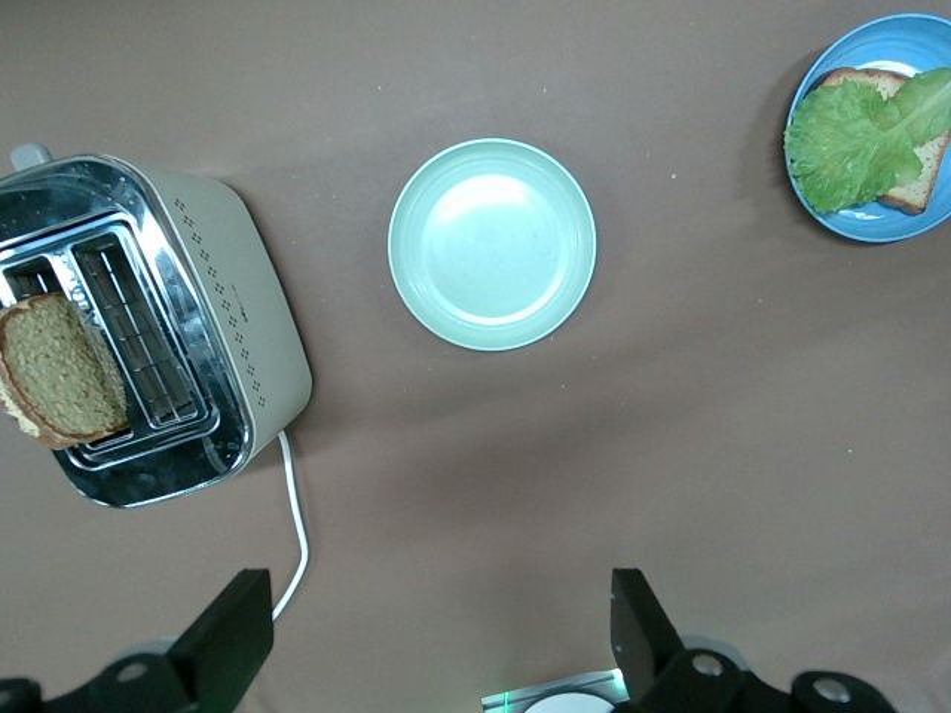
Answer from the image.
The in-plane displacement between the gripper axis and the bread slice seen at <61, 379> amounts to 28 centimeters left and 3 centimeters up.
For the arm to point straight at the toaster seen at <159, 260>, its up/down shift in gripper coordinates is 11 centimeters up.
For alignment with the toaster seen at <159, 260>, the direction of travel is left.
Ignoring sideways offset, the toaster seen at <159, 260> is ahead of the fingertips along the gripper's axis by 24 centimeters.
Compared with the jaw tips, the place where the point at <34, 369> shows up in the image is higher.
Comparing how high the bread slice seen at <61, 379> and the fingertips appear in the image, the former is higher.
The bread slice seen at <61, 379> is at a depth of 40 centimeters.
